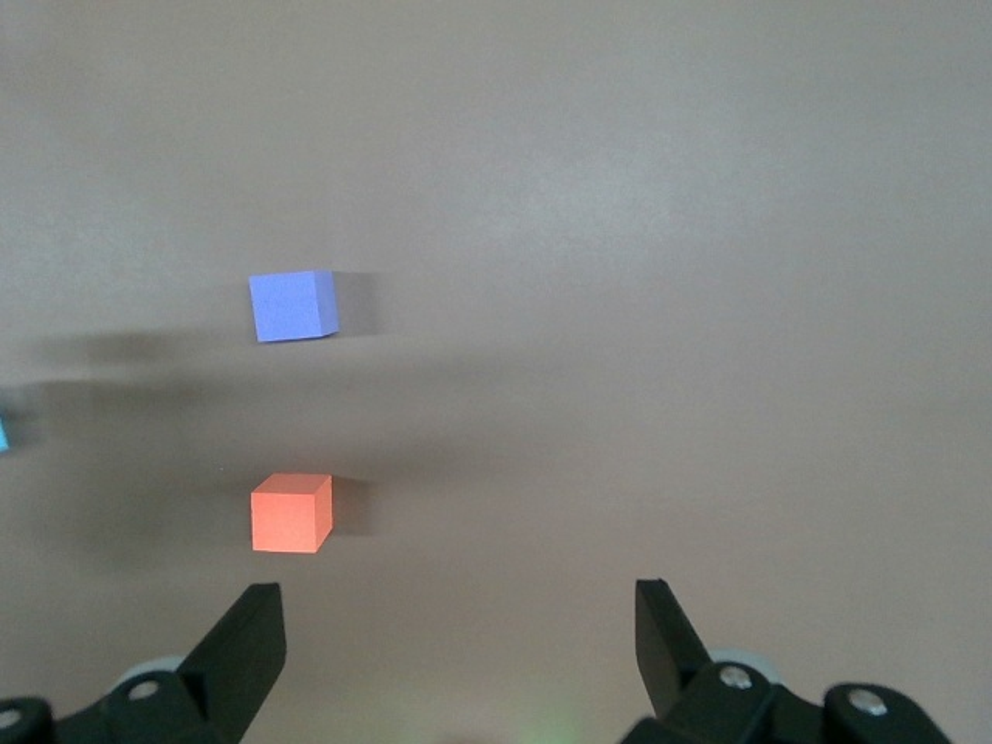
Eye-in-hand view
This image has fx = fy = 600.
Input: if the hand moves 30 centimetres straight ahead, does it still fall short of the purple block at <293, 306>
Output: Yes.
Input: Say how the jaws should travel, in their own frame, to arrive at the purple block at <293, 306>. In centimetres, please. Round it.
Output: Left: 17 centimetres, up: 8 centimetres, forward: 38 centimetres.
